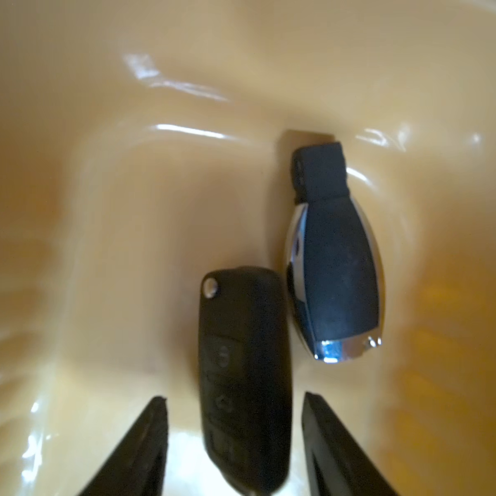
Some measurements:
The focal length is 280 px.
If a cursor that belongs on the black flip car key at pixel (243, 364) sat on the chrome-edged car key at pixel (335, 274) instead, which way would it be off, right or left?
right
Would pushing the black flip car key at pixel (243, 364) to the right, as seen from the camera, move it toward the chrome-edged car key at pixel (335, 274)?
yes
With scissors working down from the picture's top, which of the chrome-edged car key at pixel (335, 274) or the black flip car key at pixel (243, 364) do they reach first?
the chrome-edged car key
